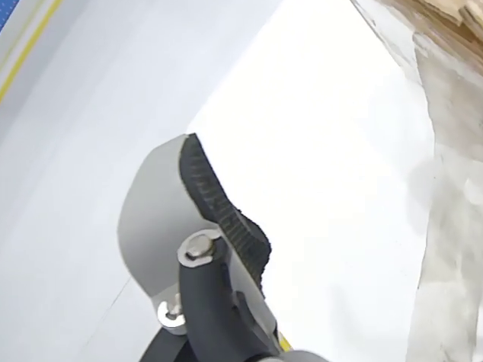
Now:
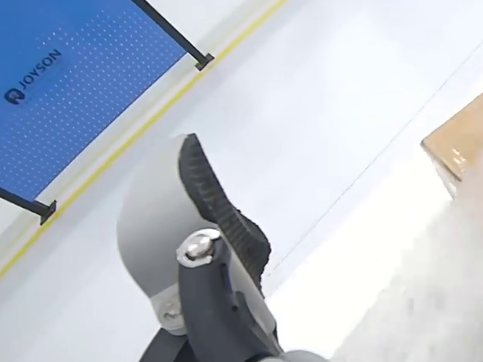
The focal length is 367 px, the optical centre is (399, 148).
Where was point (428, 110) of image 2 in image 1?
out of view
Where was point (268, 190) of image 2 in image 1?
[220, 39]
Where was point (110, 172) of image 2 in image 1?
[39, 49]
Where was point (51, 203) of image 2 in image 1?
out of view
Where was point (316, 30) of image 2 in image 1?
out of view
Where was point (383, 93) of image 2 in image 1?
out of view
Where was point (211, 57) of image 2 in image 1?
out of view
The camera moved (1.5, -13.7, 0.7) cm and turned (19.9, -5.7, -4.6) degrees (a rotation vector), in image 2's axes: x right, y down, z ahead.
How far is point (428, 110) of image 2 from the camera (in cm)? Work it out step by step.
Same point in image 1: out of view, so can't triangulate
Depth by eye ≈ 141.4 cm
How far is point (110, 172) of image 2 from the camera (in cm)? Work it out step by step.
Same point in image 1: (39, 49)
Lens distortion: too large to triangulate
Depth by eye ≈ 222.2 cm
